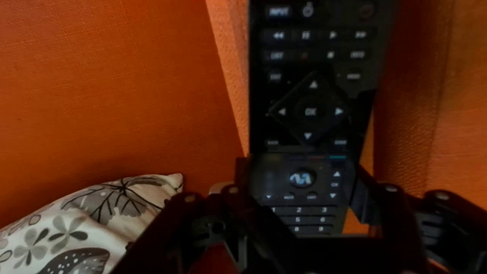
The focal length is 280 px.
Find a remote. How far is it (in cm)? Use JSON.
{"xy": [318, 39], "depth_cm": 11.3}
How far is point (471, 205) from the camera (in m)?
0.110
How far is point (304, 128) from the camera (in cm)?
13.2
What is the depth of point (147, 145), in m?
0.394
